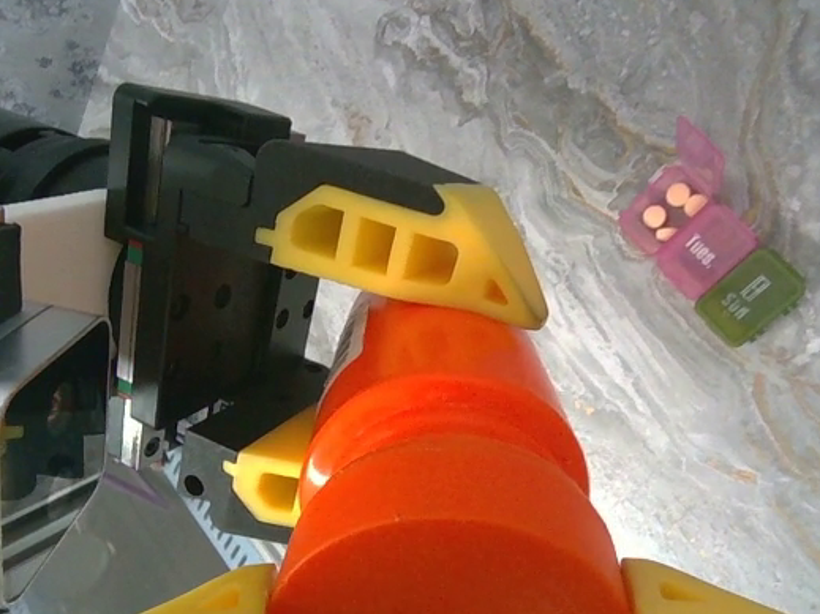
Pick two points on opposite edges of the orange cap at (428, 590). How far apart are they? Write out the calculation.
Actual size ≈ 4.2 cm
Edges: (274, 590), (623, 590)
Size in the image = 623 − 274 = 349 px
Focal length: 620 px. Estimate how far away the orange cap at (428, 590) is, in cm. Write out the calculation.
Distance from the camera = focal length × actual size ÷ size in the image = 620 × 4.2 ÷ 349 = 7.5 cm
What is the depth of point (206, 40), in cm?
49.9
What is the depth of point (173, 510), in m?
0.566
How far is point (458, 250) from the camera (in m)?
0.131
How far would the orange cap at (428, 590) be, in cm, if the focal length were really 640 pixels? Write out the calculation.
Distance from the camera = focal length × actual size ÷ size in the image = 640 × 4.2 ÷ 349 = 7.7 cm
